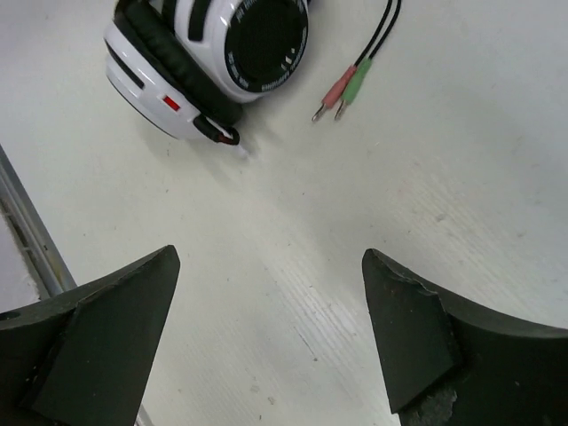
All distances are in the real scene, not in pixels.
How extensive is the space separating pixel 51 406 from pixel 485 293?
0.756ft

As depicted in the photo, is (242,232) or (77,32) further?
(77,32)

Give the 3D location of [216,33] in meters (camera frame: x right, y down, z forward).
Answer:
(-0.039, -0.106, 0.198)

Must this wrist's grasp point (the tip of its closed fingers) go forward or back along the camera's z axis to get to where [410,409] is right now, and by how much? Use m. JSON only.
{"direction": "back", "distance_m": 0.051}

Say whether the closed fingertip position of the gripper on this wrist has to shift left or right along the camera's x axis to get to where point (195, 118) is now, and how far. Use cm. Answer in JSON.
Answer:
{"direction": "left", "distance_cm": 5.0}

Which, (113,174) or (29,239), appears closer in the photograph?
(113,174)

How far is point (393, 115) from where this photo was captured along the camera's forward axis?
246mm

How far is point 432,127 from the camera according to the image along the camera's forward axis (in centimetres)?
23.7

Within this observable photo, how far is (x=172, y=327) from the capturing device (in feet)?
0.96

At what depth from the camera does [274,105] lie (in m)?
0.28

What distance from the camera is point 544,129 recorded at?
215 mm

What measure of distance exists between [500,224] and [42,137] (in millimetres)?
425

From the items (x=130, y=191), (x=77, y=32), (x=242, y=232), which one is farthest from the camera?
(x=77, y=32)

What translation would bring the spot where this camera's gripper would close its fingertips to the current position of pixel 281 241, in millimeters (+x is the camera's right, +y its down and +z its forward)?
(4, 1, 117)

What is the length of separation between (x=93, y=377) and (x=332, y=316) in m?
0.19

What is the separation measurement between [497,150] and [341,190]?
0.342 ft

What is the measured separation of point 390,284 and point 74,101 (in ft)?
1.21

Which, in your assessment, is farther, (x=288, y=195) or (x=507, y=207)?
(x=288, y=195)

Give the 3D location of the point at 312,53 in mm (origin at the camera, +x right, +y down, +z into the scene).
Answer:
(22, -128, 269)

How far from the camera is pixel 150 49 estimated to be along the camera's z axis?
206 millimetres

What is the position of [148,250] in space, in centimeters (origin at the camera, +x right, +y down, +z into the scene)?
(-11.9, 2.9, 30.5)

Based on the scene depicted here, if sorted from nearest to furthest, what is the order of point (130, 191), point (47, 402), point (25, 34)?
point (47, 402) < point (130, 191) < point (25, 34)

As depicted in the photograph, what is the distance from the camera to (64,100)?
35.2 cm

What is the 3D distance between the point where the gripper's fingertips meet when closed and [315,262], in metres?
0.11

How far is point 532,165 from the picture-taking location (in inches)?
8.50

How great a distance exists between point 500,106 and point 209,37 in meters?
0.19

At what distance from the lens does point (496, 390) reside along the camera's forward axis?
6.3 cm
